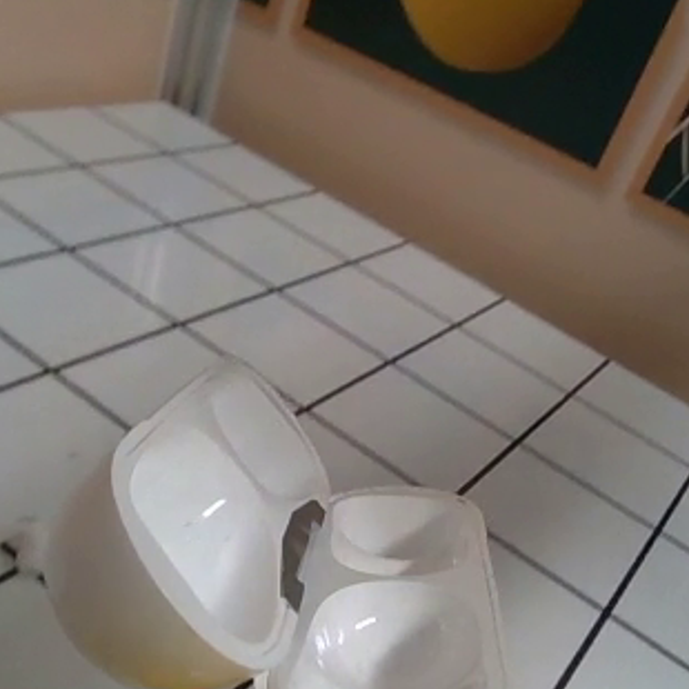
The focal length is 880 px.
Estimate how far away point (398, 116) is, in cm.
79.2
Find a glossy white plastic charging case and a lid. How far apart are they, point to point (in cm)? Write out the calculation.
Glossy white plastic charging case: pixel (196, 578), depth ≈ 6.8 cm
Lid: pixel (221, 478), depth ≈ 8.2 cm
Gap across the image ≈ 0.7 cm
Depth gap = 8.2 - 6.8 = 1.4 cm
Distance = sqrt(gap across the image^2 + depth gap^2) = sqrt(0.7^2 + 1.4^2) = 1.6 cm
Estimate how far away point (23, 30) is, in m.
0.705
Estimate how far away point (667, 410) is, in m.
0.663
